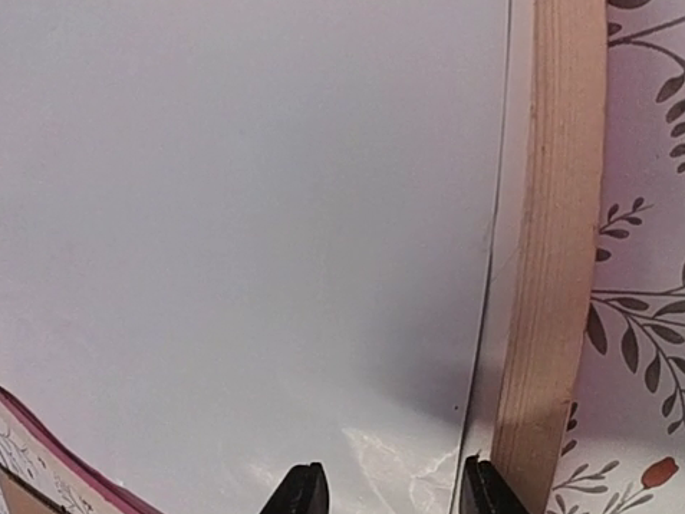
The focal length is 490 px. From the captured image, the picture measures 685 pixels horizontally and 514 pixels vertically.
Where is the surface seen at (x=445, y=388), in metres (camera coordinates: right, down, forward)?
(0.025, 0.032, 0.116)

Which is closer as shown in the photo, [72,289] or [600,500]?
[600,500]

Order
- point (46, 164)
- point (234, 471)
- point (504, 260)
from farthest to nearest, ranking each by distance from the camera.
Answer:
point (46, 164), point (234, 471), point (504, 260)

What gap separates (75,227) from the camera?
0.629 feet

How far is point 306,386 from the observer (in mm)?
137

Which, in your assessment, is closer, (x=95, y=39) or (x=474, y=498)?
(x=474, y=498)

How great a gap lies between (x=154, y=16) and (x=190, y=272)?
0.319 ft

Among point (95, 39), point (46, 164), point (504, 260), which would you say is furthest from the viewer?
point (46, 164)

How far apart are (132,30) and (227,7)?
5.3cm

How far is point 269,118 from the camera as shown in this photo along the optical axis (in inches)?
5.35

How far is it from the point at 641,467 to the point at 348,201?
0.099m

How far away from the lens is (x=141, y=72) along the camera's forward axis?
165 mm

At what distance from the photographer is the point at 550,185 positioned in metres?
0.088

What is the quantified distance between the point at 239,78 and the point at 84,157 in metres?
0.091

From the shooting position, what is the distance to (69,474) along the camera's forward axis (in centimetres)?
21.4

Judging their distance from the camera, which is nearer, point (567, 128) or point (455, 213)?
point (567, 128)

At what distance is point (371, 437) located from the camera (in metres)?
0.127

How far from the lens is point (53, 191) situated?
201 mm

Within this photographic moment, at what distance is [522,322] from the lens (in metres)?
0.092

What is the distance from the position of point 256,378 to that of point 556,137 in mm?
108

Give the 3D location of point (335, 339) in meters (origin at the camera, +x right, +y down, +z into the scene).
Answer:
(-0.002, 0.022, 0.130)

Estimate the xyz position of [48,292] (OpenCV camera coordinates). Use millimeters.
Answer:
(-143, 18, 209)

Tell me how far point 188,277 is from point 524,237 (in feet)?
0.356
